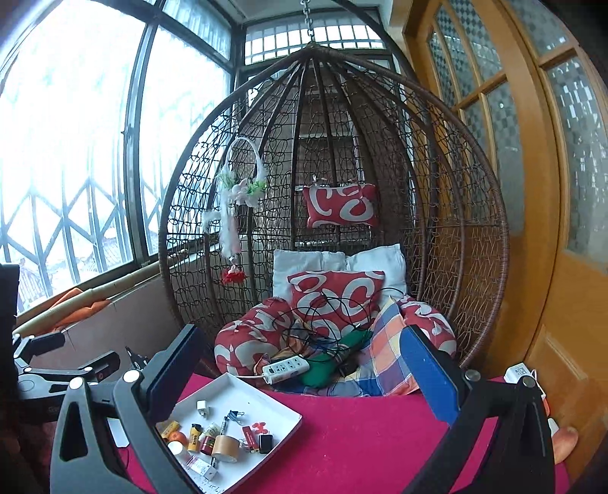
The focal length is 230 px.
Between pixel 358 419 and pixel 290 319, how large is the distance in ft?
1.581

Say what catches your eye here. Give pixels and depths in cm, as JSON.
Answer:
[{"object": "tray", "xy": [243, 395], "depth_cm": 51.4}]

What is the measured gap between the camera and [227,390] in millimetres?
530

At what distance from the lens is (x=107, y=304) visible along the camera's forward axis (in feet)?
1.666

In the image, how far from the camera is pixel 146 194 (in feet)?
2.946

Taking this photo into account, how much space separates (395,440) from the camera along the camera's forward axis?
0.344 meters

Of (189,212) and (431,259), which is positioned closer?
(189,212)

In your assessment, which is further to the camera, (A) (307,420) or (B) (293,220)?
(B) (293,220)

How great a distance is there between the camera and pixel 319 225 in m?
1.006

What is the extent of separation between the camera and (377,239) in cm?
101.0

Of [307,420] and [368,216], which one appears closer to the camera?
[307,420]

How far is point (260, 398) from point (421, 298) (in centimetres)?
66.8

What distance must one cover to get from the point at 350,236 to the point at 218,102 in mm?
1309

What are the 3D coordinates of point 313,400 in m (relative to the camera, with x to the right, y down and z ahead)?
(0.029, 0.356, 0.498)

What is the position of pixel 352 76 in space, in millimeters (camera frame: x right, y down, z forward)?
(152, -534, 533)

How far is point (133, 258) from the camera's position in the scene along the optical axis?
0.756m

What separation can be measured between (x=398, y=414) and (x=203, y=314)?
649mm

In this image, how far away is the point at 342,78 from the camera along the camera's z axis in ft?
1.789
